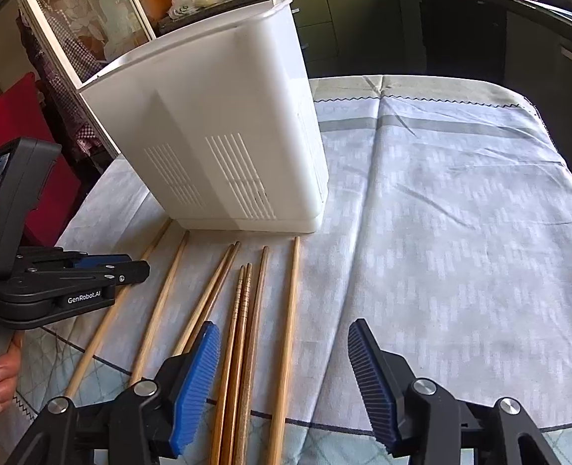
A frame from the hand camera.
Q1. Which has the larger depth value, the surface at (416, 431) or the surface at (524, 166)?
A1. It's the surface at (524, 166).

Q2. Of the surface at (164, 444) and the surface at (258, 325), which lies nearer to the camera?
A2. The nearer one is the surface at (164, 444).

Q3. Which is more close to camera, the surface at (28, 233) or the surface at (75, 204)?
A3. The surface at (28, 233), by the look of it.

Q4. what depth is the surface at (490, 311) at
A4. Roughly 15.5 cm from the viewpoint.

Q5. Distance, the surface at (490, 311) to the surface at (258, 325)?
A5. Straight line: 15.1 cm.

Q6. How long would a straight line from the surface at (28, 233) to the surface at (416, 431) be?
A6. Best guess: 114.3 cm.

